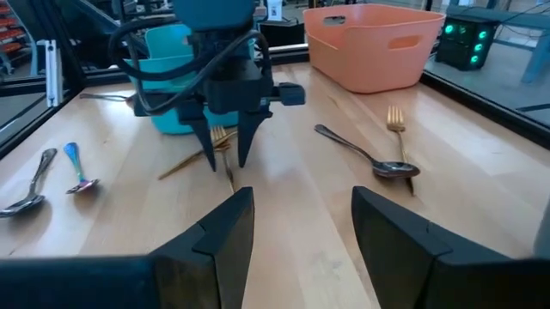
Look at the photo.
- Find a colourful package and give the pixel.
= No colourful package visible.
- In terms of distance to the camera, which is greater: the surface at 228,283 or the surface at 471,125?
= surface at 471,125
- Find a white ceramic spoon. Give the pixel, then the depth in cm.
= Not in the image.
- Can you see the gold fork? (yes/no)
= Yes.
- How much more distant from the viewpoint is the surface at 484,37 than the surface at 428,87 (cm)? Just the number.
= 244.4
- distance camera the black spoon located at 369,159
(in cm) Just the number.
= 33.6
